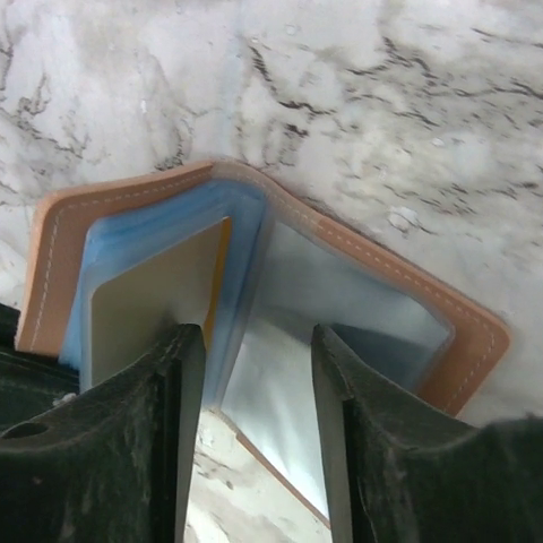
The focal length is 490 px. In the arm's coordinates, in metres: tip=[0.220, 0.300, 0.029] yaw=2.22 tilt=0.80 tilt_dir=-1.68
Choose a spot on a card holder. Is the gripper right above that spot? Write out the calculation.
Card holder: at (188, 243)
Going straight down, the gripper lands at: (286, 318)
Gap right in the picture: about -0.015 m
Gap up in the picture: about 0.029 m
Picture right, in the arm's axes = (cos(yaw), sin(yaw)) = (cos(2.22), sin(2.22)) = (-0.605, 0.797)
Picture up, in the arm's axes = (-sin(yaw), cos(yaw)) = (-0.797, -0.605)
Move = gap right * picture right + gap up * picture up = -0.015 * (-0.605, 0.797) + 0.029 * (-0.797, -0.605) = (-0.014, -0.030) m
Target = tip + move = (0.220, 0.300) + (-0.014, -0.030) = (0.206, 0.270) m
Distance to move = sqrt((-0.014)^2 + (-0.030)^2) = 0.033 m
Lined up (within 0.02 m)? 0.033 >= 0.02, so no
